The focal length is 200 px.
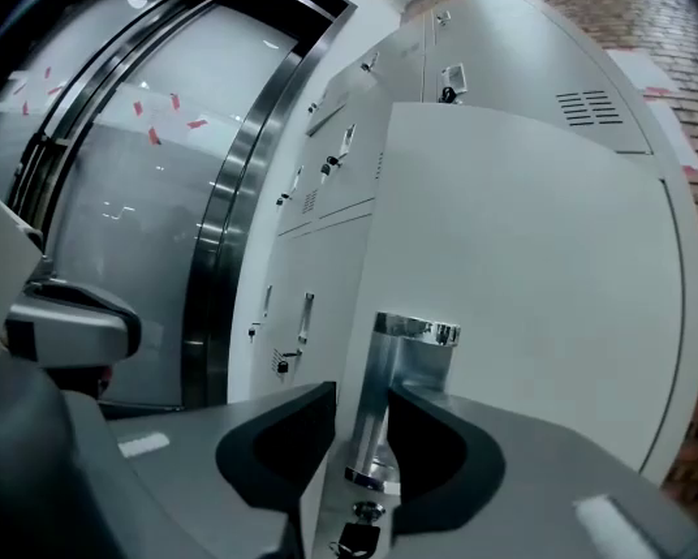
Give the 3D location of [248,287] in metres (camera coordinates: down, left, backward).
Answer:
(0.025, 0.360, -0.669)

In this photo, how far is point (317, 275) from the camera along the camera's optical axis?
1.370 feet

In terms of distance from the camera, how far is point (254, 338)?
0.66 m

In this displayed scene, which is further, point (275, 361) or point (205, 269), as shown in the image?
point (205, 269)

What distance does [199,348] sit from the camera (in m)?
0.65

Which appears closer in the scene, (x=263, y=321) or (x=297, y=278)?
(x=297, y=278)

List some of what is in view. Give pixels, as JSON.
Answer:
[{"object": "key", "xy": [356, 541]}]

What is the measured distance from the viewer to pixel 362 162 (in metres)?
0.38

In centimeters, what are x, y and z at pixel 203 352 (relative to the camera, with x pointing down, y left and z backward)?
(25.9, 53.8, -61.6)

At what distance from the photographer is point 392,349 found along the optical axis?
0.09 m

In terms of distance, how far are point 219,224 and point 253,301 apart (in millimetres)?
381

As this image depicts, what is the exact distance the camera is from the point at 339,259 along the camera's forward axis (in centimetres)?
36.7

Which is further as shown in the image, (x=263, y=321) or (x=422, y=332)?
(x=263, y=321)

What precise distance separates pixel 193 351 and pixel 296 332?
1.816ft

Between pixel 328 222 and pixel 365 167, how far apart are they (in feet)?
0.45

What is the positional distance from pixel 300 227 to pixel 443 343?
1.717 ft

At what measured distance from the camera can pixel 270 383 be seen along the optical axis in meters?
0.51

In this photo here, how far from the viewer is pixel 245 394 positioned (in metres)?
0.65
